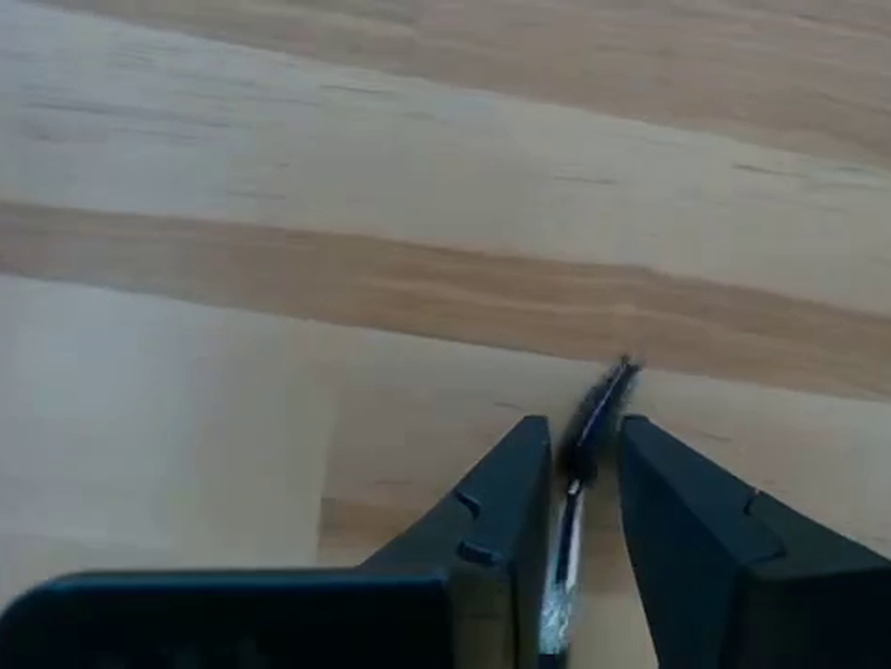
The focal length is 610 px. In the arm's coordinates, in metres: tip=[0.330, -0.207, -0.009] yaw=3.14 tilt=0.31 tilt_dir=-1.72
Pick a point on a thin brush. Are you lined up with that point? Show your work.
Thin brush: pixel (591, 430)
Spot straight below the gripper: (594, 439)
Offset right in the picture ≈ 0.000 m
Offset up in the picture ≈ 0.002 m
Picture right, in the arm's axes = (cos(yaw), sin(yaw)) = (cos(3.14), sin(3.14)) = (-1.000, 0.002)
Picture up, in the arm's axes = (-sin(yaw), cos(yaw)) = (-0.002, -1.000)
Move = offset right × picture right + offset up × picture up = 0.000 × (-1.000, 0.002) + 0.002 × (-0.002, -1.000) = (0.000, -0.002) m
Target = tip + move = (0.330, -0.207) + (0.000, -0.002) = (0.330, -0.209) m
Distance to move = √(0.000² + (-0.002)²) = 0.002 m
Lined up (within 0.02 m)? 0.002 < 0.02, so yes
